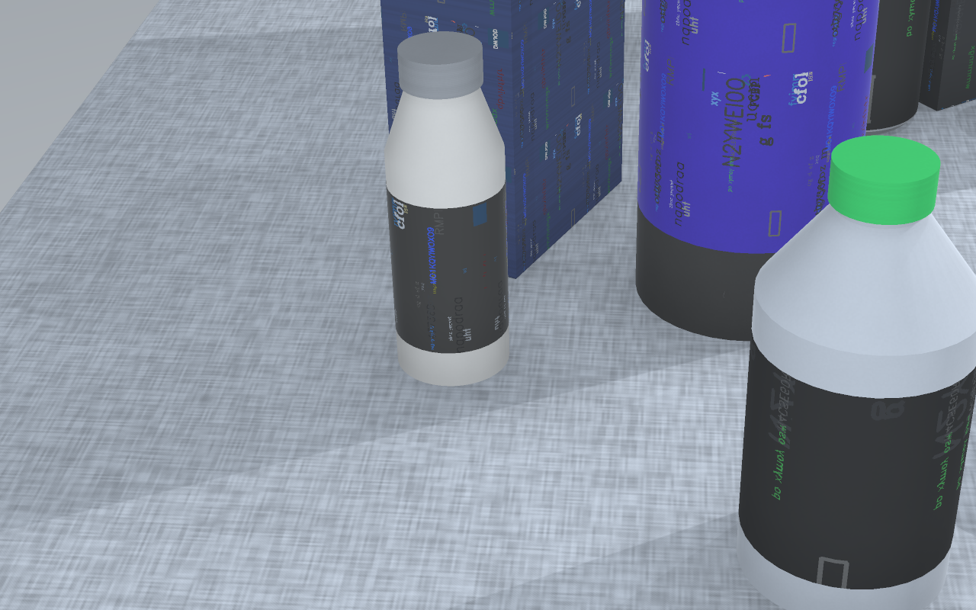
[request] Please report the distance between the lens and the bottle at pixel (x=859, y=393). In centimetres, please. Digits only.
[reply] 46.0
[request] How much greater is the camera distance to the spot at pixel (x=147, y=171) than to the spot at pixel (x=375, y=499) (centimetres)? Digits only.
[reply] 21.8
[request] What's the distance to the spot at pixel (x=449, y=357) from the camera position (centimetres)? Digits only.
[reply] 61.6
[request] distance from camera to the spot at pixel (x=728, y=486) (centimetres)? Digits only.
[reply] 56.6
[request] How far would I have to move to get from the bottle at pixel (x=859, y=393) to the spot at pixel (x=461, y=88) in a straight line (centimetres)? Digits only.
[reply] 18.6
